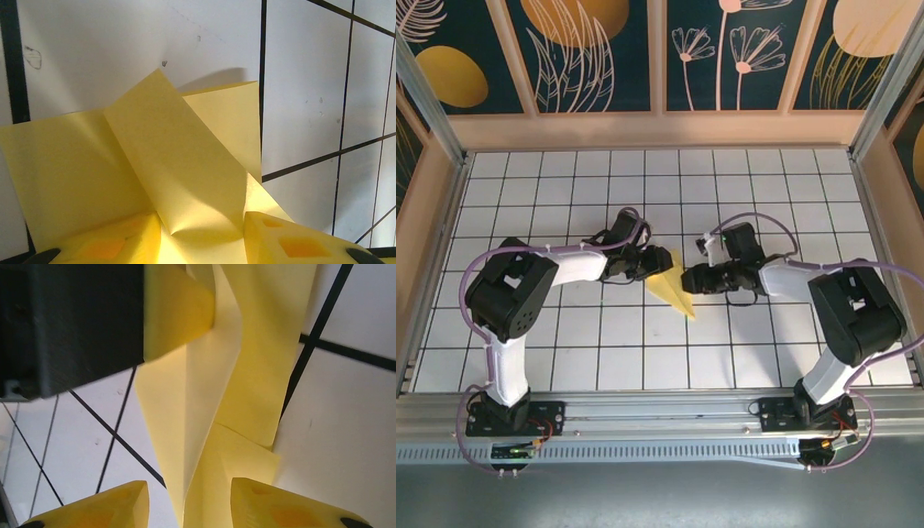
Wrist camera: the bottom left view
Prompt: How much space is there between your fingertips and the paper near (x=249, y=333)?
A: 7.4cm
B: 3.8cm
C: 14.2cm
Response: A

